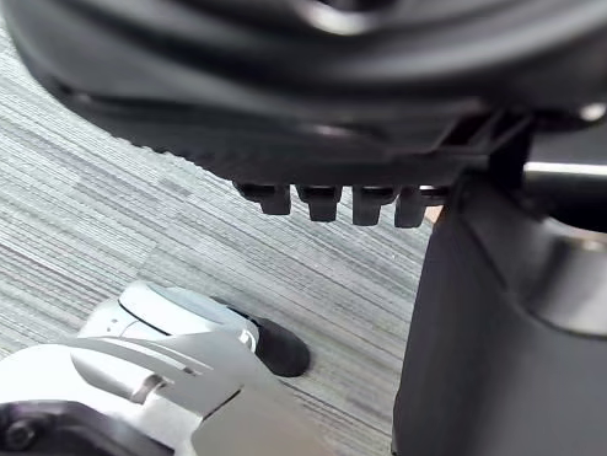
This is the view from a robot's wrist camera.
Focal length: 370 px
<question>How far from the camera would you say the point at (417, 393) is? [centimetres]</question>
<answer>That's 6.6 centimetres.</answer>
<question>Find the grey carpet. Give the pixel, then the depth in centimetres.</question>
<answer>(87, 184), 63.7 centimetres</answer>
